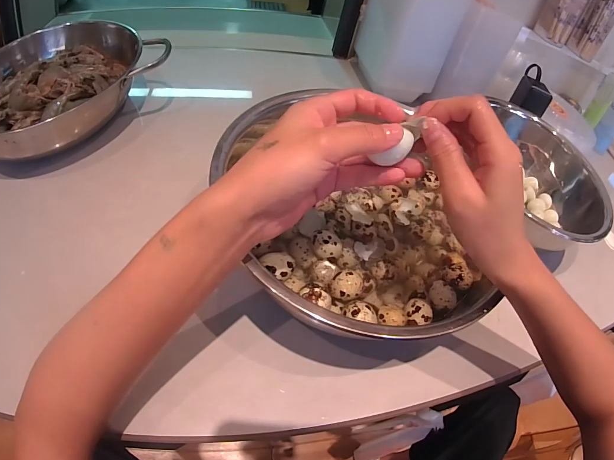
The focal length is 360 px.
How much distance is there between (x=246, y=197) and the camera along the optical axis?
0.606 feet

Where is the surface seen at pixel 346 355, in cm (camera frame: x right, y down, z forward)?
(3.3, 11.1, 30.4)

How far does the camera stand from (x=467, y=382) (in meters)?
0.301

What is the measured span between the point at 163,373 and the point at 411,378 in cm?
21.2

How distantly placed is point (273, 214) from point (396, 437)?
0.526 metres

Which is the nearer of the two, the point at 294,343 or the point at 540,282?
the point at 540,282

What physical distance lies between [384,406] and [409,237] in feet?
0.526

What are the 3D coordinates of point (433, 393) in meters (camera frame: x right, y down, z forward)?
(0.111, 0.152, 0.290)

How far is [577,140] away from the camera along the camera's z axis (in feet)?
1.983

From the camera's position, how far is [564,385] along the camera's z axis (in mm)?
228

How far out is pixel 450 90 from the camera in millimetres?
549

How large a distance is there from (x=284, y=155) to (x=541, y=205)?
0.451 meters

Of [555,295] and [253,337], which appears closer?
[555,295]

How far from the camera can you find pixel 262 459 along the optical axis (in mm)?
867

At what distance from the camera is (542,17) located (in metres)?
0.560

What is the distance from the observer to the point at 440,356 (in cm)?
31.4

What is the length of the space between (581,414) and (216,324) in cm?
34.2

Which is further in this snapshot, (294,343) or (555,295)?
(294,343)

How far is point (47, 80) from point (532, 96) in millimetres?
750

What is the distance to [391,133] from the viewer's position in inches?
7.93

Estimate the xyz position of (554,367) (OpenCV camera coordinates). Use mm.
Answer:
(198, 120, 230)
